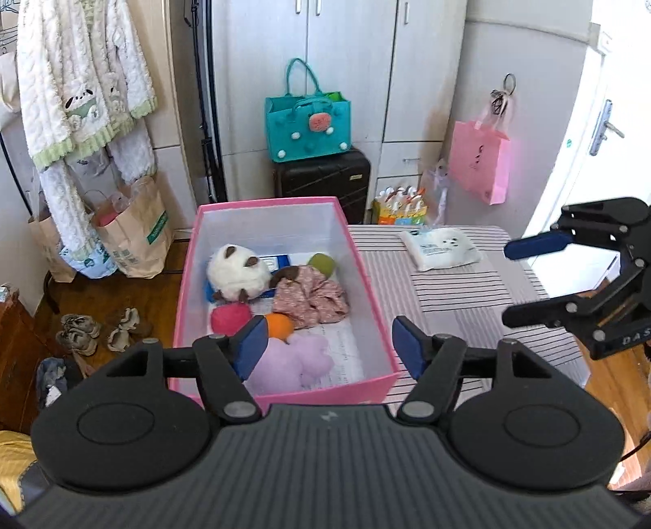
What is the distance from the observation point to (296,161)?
1.033 meters

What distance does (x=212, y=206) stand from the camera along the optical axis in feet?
1.351

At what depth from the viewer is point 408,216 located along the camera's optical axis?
141.2 centimetres

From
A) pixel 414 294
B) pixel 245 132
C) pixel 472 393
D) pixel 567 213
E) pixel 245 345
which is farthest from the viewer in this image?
pixel 245 132

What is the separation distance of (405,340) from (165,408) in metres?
0.102

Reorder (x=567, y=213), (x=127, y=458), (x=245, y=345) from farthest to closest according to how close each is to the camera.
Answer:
(x=567, y=213)
(x=245, y=345)
(x=127, y=458)

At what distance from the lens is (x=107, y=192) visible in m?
1.120

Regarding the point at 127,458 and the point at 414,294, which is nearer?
the point at 127,458

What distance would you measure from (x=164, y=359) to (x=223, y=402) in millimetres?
37

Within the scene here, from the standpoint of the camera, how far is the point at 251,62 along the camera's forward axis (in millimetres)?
897

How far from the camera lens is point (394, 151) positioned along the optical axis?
4.309 feet

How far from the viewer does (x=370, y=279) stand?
47.5 cm

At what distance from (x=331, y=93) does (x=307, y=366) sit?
102.6 centimetres

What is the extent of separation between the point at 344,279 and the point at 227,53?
92.2cm

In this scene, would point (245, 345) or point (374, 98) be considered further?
point (374, 98)

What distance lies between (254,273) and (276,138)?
705mm

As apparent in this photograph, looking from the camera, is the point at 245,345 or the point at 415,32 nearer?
the point at 245,345

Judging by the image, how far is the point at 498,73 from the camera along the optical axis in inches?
34.96

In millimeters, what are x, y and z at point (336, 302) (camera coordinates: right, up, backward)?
(12, -67, -394)

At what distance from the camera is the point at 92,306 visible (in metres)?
1.077

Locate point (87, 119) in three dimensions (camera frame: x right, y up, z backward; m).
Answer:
(-0.674, 0.371, -0.589)

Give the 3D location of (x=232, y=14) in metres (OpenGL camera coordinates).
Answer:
(-0.321, 0.800, -0.756)

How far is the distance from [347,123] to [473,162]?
51.9cm
